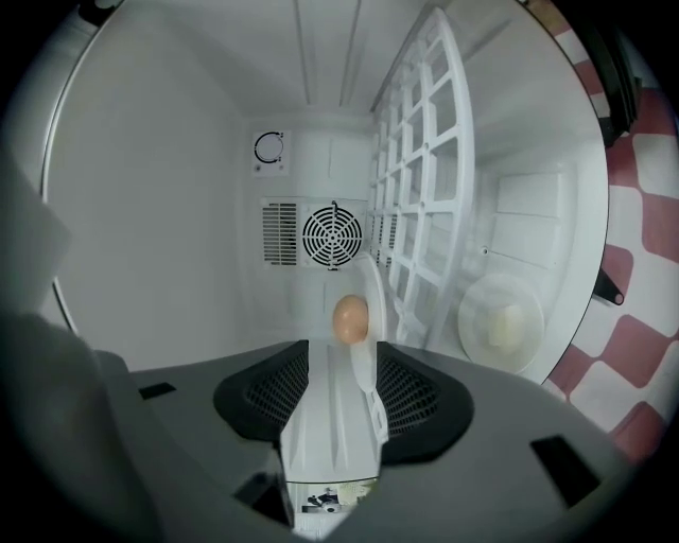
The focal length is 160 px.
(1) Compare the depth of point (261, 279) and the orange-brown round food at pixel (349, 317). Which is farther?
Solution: The more distant is point (261, 279).
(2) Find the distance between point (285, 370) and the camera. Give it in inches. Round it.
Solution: Close to 3 in.
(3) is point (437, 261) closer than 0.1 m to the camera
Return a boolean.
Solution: False
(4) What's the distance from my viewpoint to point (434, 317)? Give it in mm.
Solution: Somewhere near 79 mm.
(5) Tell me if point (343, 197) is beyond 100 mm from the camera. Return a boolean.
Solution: True
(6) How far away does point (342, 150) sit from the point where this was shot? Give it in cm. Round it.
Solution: It's about 18 cm away.
